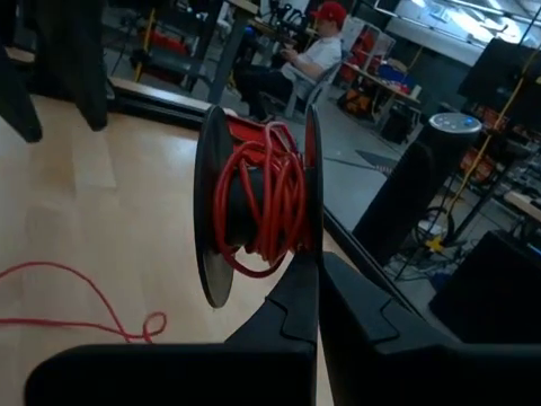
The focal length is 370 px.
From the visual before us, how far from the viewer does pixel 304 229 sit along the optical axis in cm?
11.6

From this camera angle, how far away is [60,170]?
40.9 centimetres

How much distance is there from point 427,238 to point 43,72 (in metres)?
2.303

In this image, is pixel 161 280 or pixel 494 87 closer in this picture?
pixel 161 280

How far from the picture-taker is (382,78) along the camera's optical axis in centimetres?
507.3

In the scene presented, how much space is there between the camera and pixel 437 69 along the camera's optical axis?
477.3 cm

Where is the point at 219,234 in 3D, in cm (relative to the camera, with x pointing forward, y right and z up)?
(11.2, -1.6, -0.9)

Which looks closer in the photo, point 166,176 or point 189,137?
point 166,176

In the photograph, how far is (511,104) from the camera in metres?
2.154

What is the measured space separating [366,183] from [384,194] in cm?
255.1

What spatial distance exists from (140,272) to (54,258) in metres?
0.069

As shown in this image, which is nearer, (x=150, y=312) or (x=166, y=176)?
(x=150, y=312)

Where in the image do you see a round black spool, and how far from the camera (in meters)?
(255, 203), 0.113 meters

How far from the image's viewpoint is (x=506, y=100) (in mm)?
2177

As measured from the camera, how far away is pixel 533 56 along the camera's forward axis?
2041 millimetres

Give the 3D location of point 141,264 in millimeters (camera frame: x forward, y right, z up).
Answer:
(341, -119, -57)

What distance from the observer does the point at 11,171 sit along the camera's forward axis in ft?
1.226

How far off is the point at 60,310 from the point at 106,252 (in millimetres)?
76
